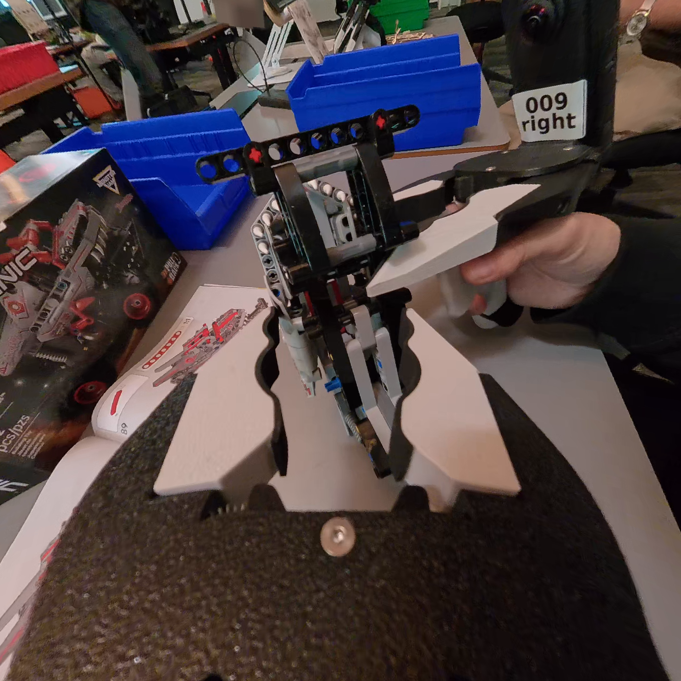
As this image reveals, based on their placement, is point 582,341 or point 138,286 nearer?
point 582,341

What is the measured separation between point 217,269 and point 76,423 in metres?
0.216

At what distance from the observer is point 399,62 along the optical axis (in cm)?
53.5

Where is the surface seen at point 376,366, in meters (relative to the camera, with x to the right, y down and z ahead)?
(0.019, 0.014, 0.156)

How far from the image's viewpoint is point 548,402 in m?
0.214

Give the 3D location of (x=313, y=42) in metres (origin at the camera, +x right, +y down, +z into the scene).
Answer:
(-0.079, -0.871, 0.836)

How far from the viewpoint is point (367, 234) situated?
123 millimetres

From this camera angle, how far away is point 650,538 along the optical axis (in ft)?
0.531

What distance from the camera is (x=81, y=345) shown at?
0.251 meters

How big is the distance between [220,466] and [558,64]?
23.6 cm

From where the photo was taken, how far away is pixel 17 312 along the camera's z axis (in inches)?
8.19

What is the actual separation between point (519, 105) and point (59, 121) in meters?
4.325

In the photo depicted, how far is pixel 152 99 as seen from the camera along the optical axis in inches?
90.91

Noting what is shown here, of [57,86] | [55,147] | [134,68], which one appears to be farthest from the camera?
[134,68]

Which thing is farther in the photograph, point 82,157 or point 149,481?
point 82,157

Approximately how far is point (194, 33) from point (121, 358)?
326.9 centimetres

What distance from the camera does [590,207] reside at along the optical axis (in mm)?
1170
